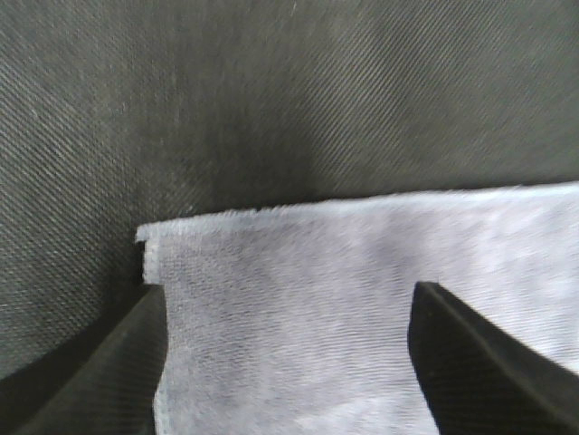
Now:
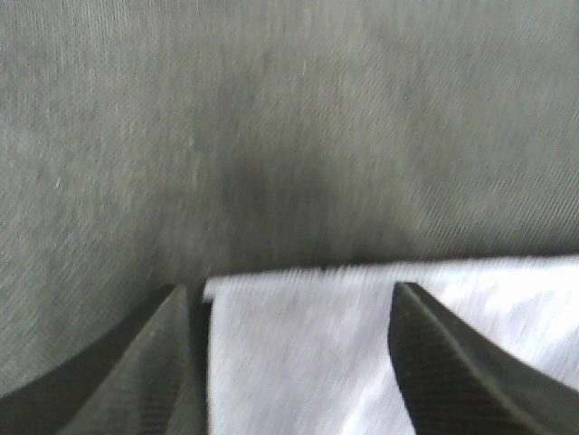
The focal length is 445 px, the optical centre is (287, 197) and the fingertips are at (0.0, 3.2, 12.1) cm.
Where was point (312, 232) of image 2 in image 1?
[296, 175]
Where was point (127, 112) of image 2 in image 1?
[107, 45]
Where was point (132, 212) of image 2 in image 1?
[112, 148]
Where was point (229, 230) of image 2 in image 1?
[212, 171]
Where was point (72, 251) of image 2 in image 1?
[51, 183]
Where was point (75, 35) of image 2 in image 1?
out of view
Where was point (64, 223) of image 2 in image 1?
[42, 156]
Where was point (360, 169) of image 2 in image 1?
[347, 116]
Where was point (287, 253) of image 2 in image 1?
[270, 194]
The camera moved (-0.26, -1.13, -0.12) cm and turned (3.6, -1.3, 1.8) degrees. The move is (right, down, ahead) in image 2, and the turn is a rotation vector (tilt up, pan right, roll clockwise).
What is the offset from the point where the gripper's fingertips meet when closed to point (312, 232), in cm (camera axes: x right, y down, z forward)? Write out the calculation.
In image 1: (296, 175)
Lens distortion: small
Corrected for the turn = (296, 175) rotated by (-3.6, 1.3, -1.8) degrees = (306, 203)
Parallax in y = 203 − 232 = -29 px
Pixels from centre = 203 − 197 = 6 px
Depth = (focal length × move down − pixels from centre × move ahead) / parallax = (445 × (-1.13) − 6 × (-0.12)) / (-29) = (-502.85 − (-0.72)) / (-29) = -502.13 / (-29) = 17.3 cm
Right of the camera = (x − centre x) × depth / focal length = (312 − 287) × 17.3 / 445 = 1.0 cm
Down from the camera = (y − centre y) × depth / focal length = (232 − 197) × 17.3 / 445 = 1.4 cm
From the fingertips = (right, down, depth) − fingertips = (1.0, 1.4, 17.3) − (0.0, 3.2, 12.1) = (1.0, -1.8, 5.2) cm
Between the fingers? no
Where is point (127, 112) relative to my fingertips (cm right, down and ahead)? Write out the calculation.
In image 1: (107, 45)
Lens distortion: small
Corrected for the turn = (107, 45) rotated by (-3.6, 1.3, -1.8) degrees = (118, 82)
Parallax in y = 82 − 112 = -30 px
Pixels from centre = 82 − 197 = -115 px
Depth = (focal length × move down − pixels from centre × move ahead) / parallax = (445 × (-1.13) − (-115) × (-0.12)) / (-30) = (-502.85 − 13.8) / (-30) = -516.65 / (-30) = 17.2 cm
Right of the camera = (x − centre x) × depth / focal length = (127 − 287) × 17.2 / 445 = -6.2 cm
Down from the camera = (y − centre y) × depth / focal length = (112 − 197) × 17.2 / 445 = -3.3 cm
From the fingertips = (right, down, depth) − fingertips = (-6.2, -3.3, 17.2) − (0.0, 3.2, 12.1) = (-6.2, -6.5, 5.1) cm
Between the fingers? no
